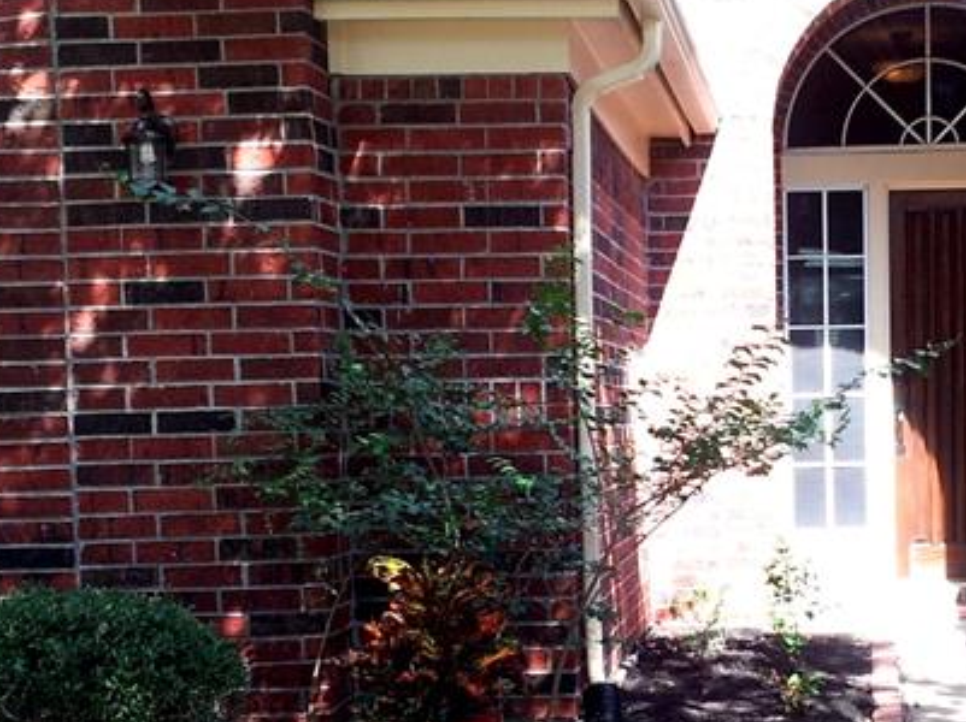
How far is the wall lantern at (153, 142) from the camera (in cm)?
701.2
